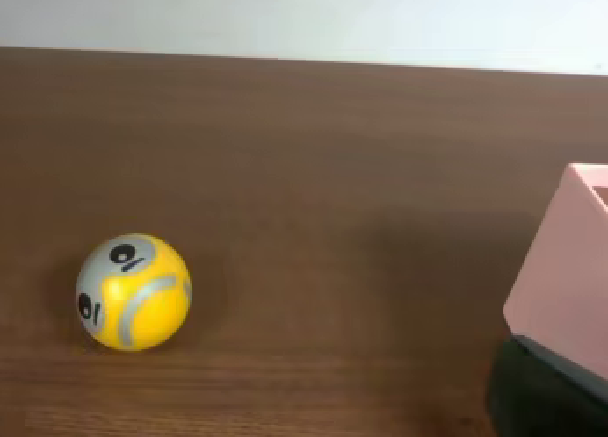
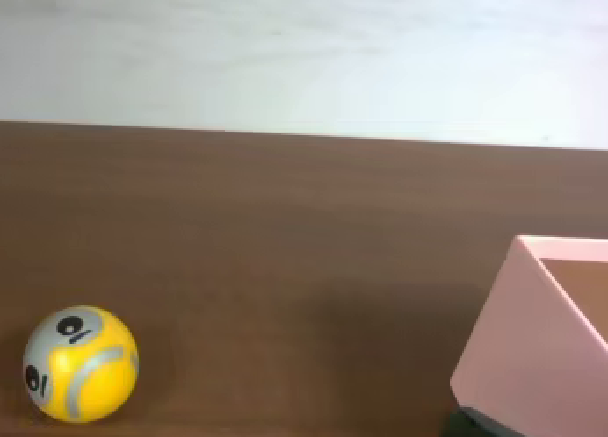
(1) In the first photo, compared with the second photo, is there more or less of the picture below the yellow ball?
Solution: more
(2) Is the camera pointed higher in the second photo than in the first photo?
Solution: yes
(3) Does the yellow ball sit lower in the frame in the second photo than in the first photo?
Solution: yes
